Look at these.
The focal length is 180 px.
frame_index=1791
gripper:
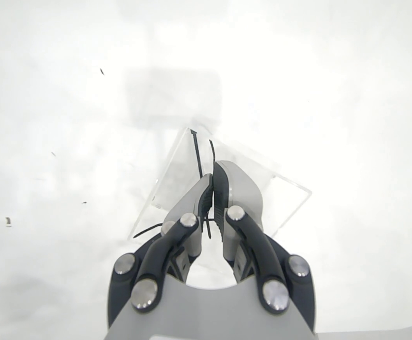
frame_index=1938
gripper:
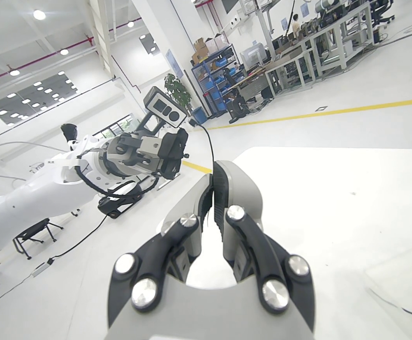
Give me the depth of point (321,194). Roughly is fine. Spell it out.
forty-two centimetres
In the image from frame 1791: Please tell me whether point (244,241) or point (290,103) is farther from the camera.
point (290,103)
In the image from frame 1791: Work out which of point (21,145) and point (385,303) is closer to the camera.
point (21,145)
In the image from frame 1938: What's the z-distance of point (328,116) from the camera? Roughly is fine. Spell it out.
two hundred eleven centimetres
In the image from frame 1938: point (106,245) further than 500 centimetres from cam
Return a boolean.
false
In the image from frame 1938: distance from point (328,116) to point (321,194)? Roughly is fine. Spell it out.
two hundred twenty-two centimetres
